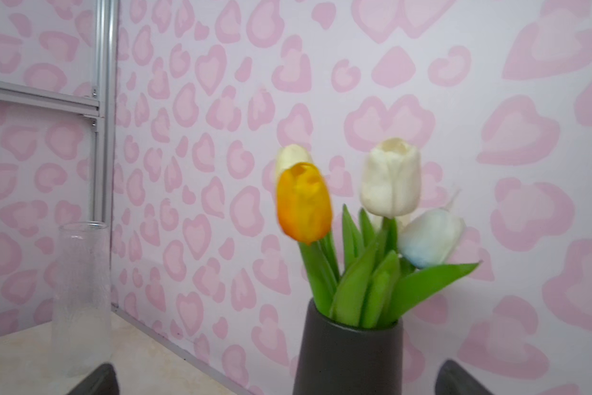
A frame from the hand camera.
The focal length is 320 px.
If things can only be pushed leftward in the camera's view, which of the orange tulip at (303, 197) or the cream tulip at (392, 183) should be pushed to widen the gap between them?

The orange tulip.

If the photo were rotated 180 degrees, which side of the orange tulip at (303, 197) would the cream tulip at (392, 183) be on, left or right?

Left.

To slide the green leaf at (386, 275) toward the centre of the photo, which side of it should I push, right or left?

Right.

